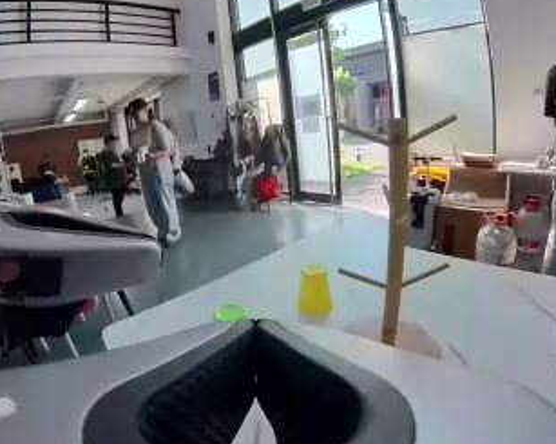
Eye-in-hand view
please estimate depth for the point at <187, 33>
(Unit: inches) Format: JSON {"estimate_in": 158.3}
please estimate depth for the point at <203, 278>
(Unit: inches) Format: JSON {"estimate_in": 90.6}
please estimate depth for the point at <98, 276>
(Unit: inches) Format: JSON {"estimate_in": 4.5}
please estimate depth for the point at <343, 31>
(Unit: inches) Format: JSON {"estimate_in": 110.5}
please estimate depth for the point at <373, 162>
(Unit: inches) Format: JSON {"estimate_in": 126.3}
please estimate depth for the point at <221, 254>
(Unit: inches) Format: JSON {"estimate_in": 106.5}
